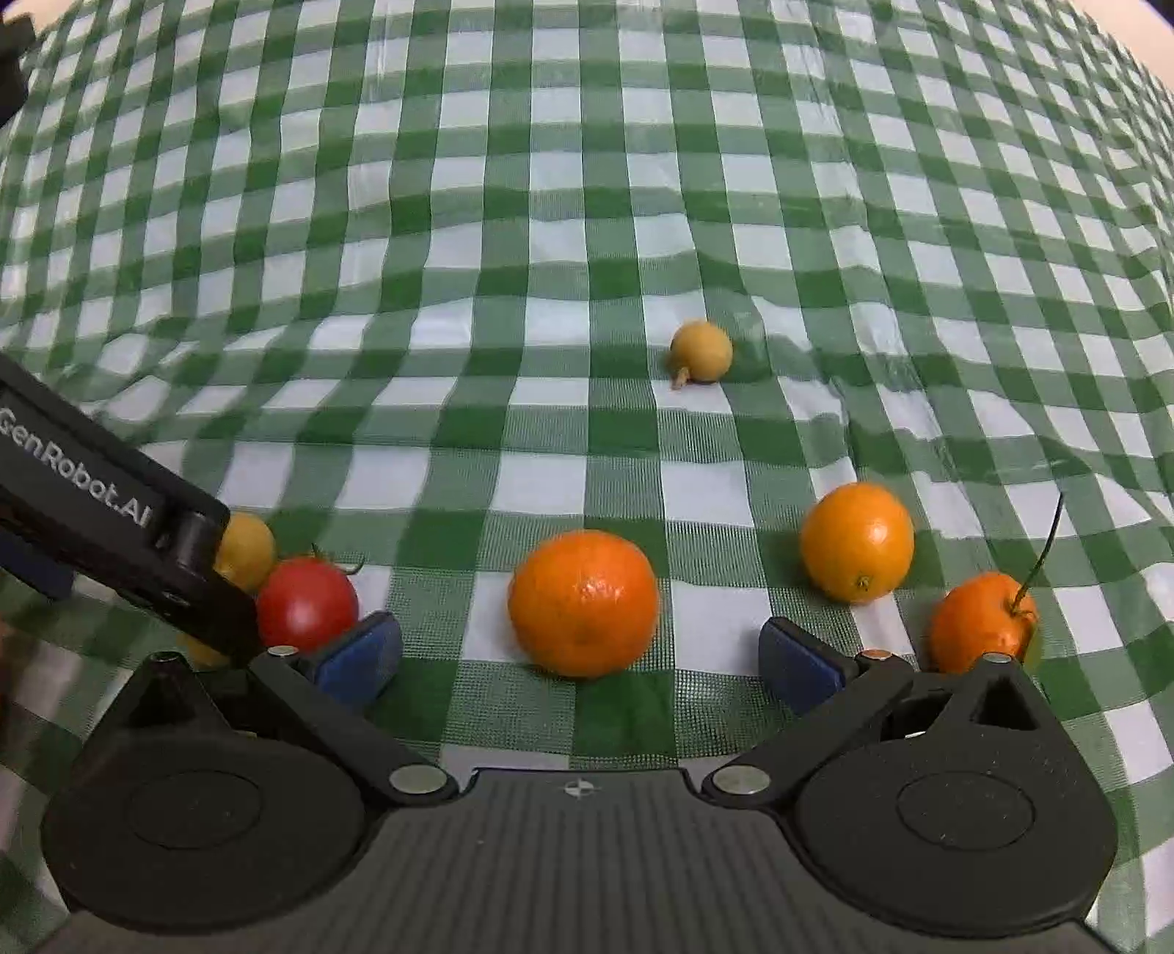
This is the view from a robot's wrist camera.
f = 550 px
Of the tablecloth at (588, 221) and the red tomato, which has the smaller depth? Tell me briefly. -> It's the red tomato.
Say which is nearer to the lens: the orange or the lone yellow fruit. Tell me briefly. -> The nearer one is the orange.
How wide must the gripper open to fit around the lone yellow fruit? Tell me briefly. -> 1.2 in
